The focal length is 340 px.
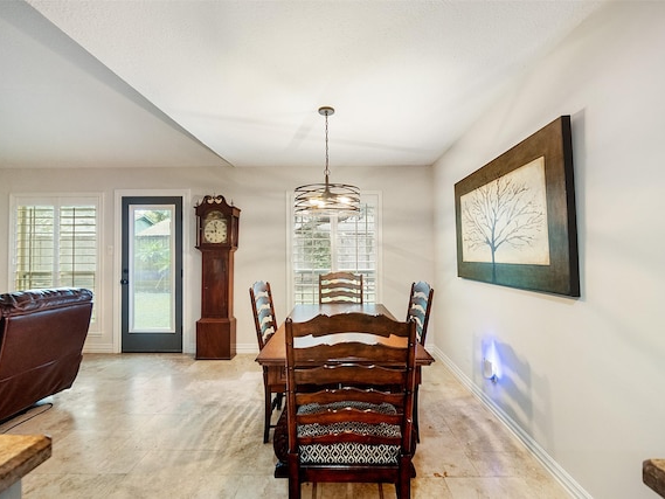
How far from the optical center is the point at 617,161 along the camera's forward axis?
1493 millimetres

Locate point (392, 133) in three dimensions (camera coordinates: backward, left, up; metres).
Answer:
(-3.23, -0.57, 1.10)

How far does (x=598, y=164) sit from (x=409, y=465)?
5.27 ft

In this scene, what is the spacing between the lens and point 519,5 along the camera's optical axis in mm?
1562

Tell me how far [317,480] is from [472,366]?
7.02ft

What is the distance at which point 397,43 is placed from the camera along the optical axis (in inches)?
72.1

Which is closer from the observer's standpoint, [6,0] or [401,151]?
[6,0]

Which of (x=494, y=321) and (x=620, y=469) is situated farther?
(x=494, y=321)

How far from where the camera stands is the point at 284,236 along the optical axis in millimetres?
4434

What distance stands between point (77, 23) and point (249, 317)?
11.1ft

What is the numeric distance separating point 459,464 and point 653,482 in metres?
1.67

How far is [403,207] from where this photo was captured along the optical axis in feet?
14.4

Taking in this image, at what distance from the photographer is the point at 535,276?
2.02 metres

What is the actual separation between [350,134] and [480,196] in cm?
133

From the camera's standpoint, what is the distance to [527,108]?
85.1 inches

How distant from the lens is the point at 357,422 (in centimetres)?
150

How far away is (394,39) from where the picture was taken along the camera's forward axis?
179cm

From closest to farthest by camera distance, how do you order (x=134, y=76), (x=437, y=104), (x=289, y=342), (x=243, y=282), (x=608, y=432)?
(x=289, y=342) < (x=608, y=432) < (x=134, y=76) < (x=437, y=104) < (x=243, y=282)

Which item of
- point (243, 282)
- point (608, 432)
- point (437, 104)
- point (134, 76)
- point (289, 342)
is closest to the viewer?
point (289, 342)

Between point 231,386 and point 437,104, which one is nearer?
point 437,104

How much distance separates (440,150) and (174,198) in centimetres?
338

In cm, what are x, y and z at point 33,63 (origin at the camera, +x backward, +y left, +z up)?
(-220, 195, 121)

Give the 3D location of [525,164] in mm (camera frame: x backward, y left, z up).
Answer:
(-2096, -1188, 526)
